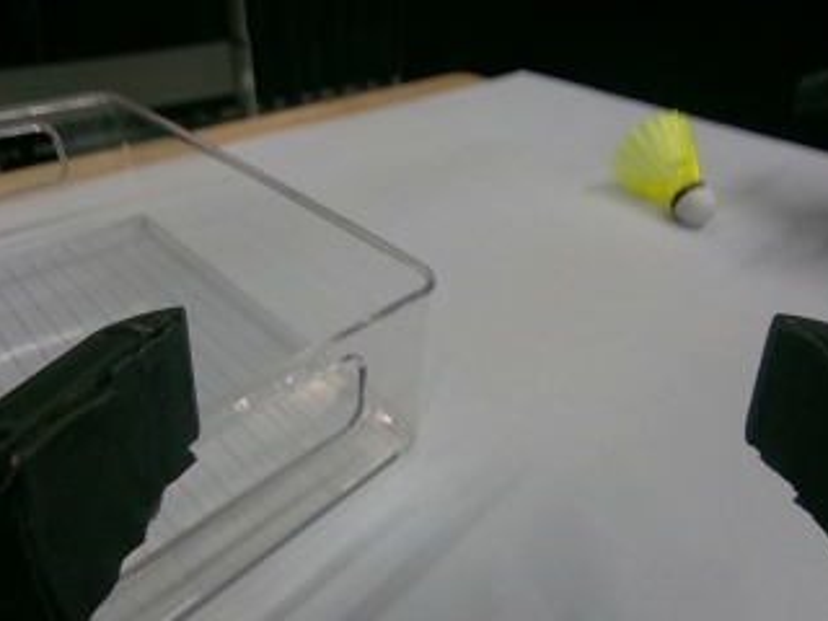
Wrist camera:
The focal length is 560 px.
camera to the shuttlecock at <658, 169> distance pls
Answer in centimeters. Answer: 40 cm
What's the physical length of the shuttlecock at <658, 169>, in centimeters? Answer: 8 cm
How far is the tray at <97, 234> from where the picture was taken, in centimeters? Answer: 34 cm
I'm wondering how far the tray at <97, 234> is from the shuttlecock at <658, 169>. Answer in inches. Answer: 15 in
